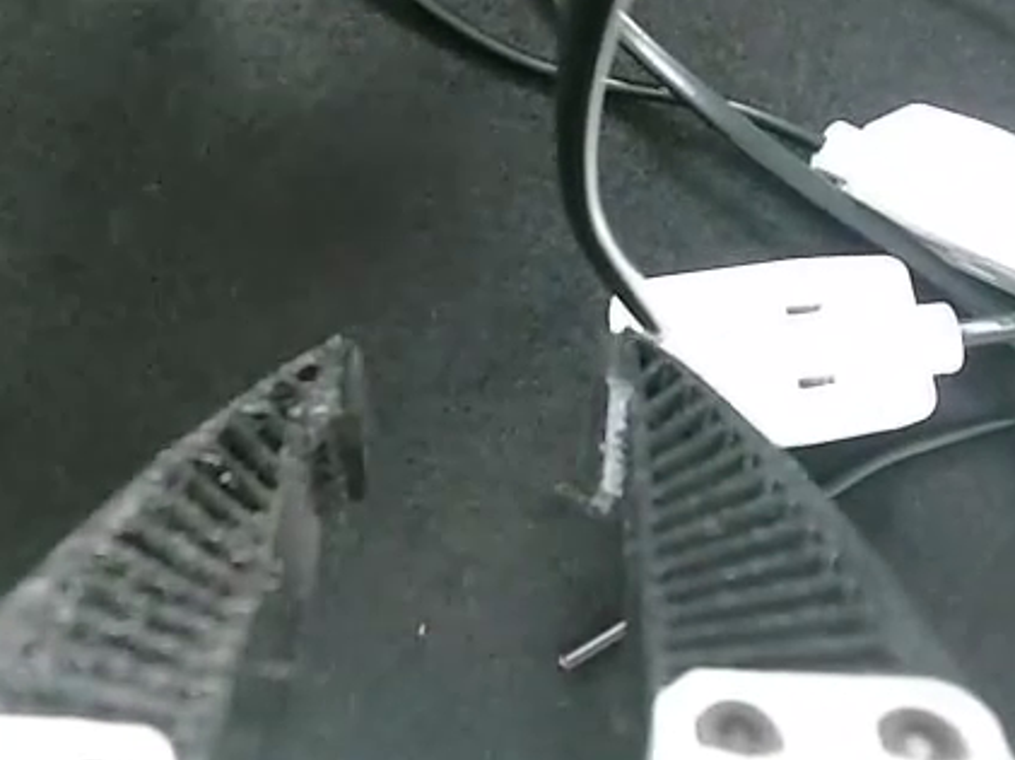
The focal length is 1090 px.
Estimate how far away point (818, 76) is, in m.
0.22
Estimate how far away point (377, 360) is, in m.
0.19
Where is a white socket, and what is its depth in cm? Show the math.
Pixel: (820, 353)
Endpoints: (800, 260), (824, 442)
Apparent span = sqrt((824 - 800)^2 + (442 - 260)^2) = 184 px
True span: about 2.9 cm
Depth = focal length * true span / apparent span = 1090 * 2.9 / 184 = 17.2 cm
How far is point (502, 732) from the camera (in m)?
0.17
